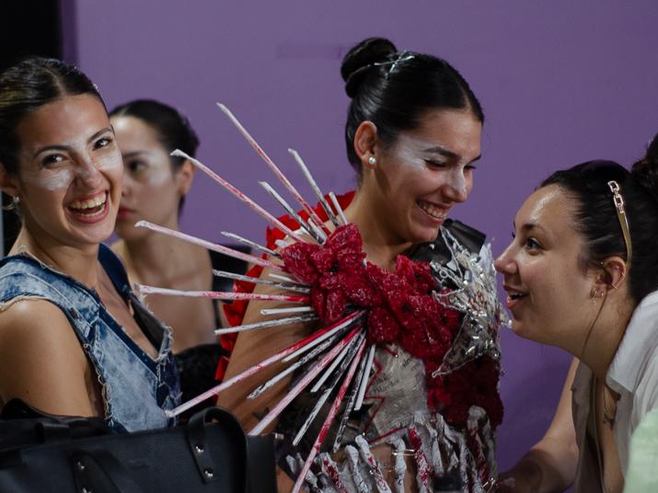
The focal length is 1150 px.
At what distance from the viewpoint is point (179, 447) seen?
1.87 m

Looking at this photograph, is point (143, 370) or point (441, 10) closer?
point (143, 370)

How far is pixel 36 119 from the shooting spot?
2.17m

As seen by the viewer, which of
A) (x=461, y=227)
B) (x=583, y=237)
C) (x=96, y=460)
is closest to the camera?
(x=96, y=460)

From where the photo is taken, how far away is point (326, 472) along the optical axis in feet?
7.57

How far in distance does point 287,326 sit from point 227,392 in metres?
0.18

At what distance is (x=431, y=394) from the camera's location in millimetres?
2360

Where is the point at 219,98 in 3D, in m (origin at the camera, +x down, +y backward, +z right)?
(-0.42, -3.24, -0.31)

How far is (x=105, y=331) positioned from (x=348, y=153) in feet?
2.26

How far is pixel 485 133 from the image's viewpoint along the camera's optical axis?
319 cm

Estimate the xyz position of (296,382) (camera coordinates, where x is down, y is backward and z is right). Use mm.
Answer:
(271, -2307, -64)

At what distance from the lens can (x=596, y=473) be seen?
2365 mm

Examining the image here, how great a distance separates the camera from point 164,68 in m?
3.23

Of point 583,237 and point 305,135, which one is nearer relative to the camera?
point 583,237

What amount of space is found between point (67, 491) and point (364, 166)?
3.32ft

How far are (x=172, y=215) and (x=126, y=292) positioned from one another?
0.80 metres

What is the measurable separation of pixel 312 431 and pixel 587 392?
1.88 ft

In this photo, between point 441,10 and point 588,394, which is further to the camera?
point 441,10

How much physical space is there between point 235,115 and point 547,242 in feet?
4.20

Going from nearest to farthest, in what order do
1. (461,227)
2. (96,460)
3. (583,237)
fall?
(96,460) < (583,237) < (461,227)

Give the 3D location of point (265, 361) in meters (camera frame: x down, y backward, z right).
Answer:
(0.22, -2.23, -0.12)

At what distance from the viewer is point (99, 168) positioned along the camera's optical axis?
7.30ft

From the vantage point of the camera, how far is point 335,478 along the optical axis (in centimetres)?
231
